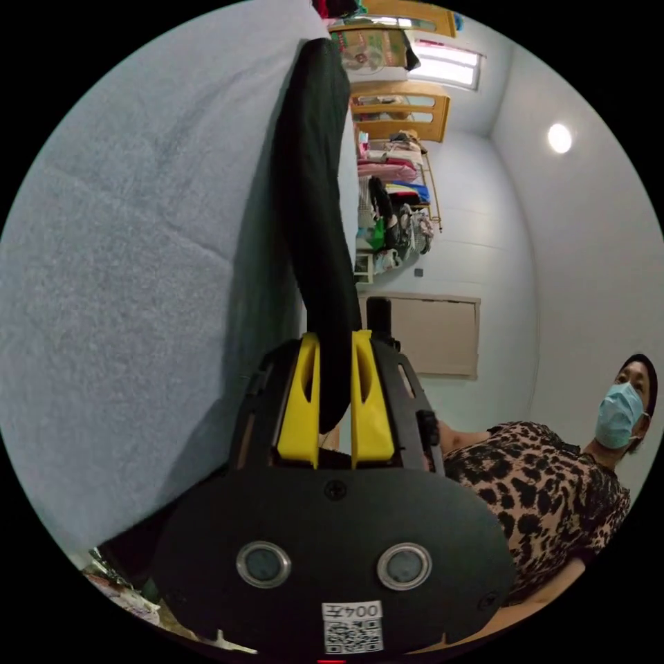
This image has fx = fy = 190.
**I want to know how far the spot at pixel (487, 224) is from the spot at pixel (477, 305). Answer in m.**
1.06 meters

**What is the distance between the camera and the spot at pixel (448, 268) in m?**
1.86 meters

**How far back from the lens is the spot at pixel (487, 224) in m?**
1.69 meters

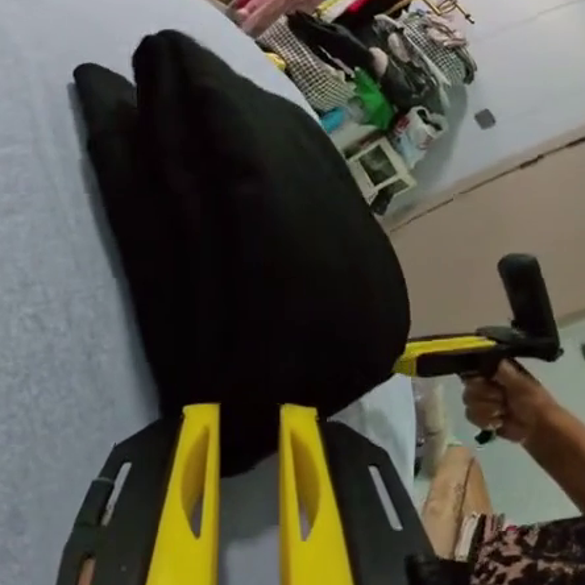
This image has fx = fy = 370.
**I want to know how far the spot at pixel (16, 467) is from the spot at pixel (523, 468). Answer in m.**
2.15 meters

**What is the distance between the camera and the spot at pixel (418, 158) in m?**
1.80 meters

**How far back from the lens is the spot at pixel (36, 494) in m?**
0.10 meters

